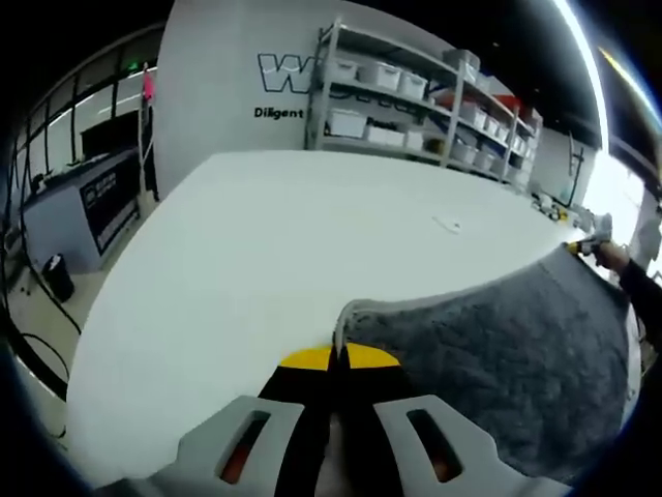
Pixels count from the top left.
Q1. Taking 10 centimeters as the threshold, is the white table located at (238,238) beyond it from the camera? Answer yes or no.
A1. Yes

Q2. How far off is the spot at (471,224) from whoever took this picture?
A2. Approximately 33.8 centimeters

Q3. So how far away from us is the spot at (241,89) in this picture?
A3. Approximately 165.2 centimeters

